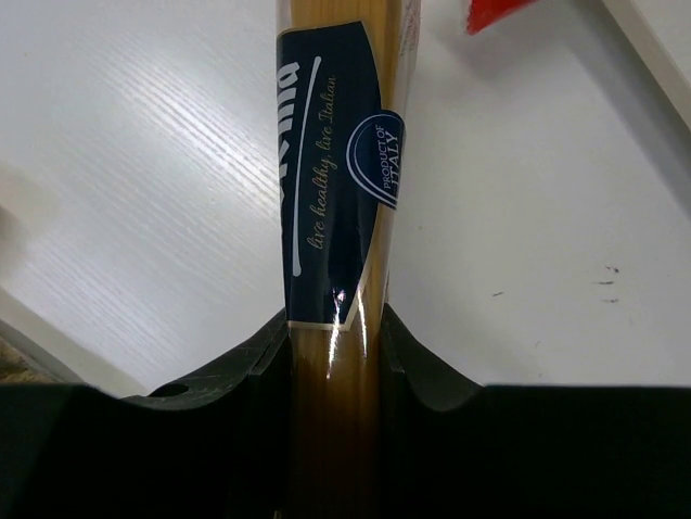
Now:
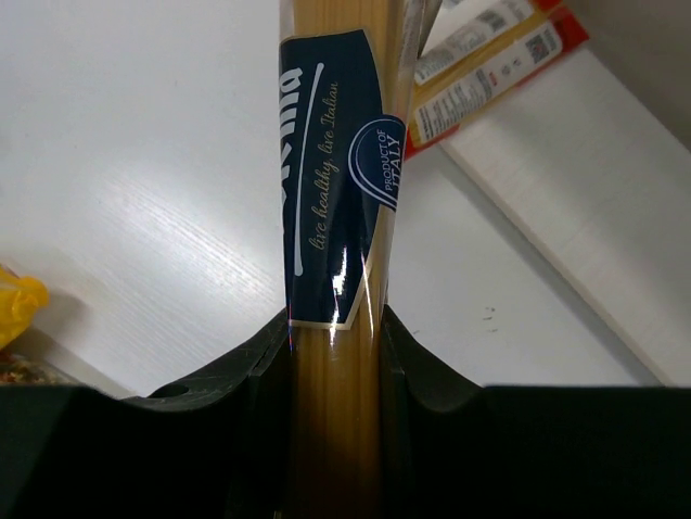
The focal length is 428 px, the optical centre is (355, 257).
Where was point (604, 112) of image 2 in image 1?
out of view
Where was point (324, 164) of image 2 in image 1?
moved
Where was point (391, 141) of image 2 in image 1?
moved
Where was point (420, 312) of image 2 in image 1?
[508, 264]
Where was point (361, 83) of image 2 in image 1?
moved
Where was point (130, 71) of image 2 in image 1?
out of view
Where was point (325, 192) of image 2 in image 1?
moved
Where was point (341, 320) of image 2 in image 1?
moved
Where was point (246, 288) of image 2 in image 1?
[249, 208]
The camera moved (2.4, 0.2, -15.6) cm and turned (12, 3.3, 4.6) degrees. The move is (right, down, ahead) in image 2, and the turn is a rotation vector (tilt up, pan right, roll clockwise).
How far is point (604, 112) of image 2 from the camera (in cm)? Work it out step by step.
Match in image 1: out of view, so can't triangulate
Depth by eye ~ 44.6 cm
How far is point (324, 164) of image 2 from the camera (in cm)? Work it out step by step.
Match in image 1: it moved, so can't triangulate
Depth by eye ~ 13.1 cm
